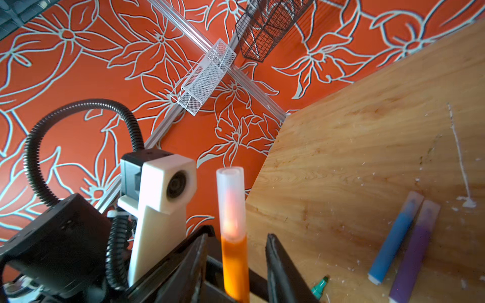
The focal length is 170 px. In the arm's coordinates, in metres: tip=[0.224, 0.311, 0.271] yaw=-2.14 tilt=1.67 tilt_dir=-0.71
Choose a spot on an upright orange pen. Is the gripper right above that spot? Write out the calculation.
Upright orange pen: pixel (235, 268)
Where the gripper would land: (235, 243)
Gap right in the image ≈ -0.013 m
Gap up in the image ≈ 0.000 m
Image right, in the arm's axes = (cos(yaw), sin(yaw)) = (cos(-2.14), sin(-2.14)) = (-0.539, -0.842)
Image up, in the arm's axes = (-sin(yaw), cos(yaw)) = (0.842, -0.539)
Move = gap right × image right + gap up × image up = -0.013 × (-0.539, -0.842) + 0.000 × (0.842, -0.539) = (0.007, 0.011) m
Goal = tip + move = (0.224, 0.311) + (0.007, 0.011) = (0.231, 0.322) m
Distance to move = √(0.007² + 0.011²) = 0.013 m
Lined up (within 0.02 m)? 0.013 < 0.02, so yes
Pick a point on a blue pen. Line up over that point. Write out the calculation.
Blue pen: pixel (391, 246)
Where the gripper would land: (235, 243)
Gap right in the image ≈ 0.038 m
Gap up in the image ≈ 0.106 m
Image right, in the arm's axes = (cos(yaw), sin(yaw)) = (cos(-2.14), sin(-2.14)) = (-0.539, -0.842)
Image up, in the arm's axes = (-sin(yaw), cos(yaw)) = (0.842, -0.539)
Move = gap right × image right + gap up × image up = 0.038 × (-0.539, -0.842) + 0.106 × (0.842, -0.539) = (0.069, -0.089) m
Goal = tip + move = (0.224, 0.311) + (0.069, -0.089) = (0.293, 0.222) m
Distance to move = √(0.069² + (-0.089)²) = 0.113 m
Lined up before moving (within 0.02 m)? 0.113 ≥ 0.02, so no
